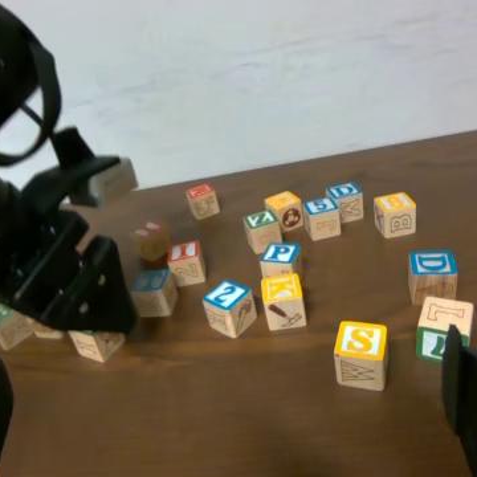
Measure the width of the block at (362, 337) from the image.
3.1 centimeters.

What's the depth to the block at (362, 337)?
27.3 centimeters.

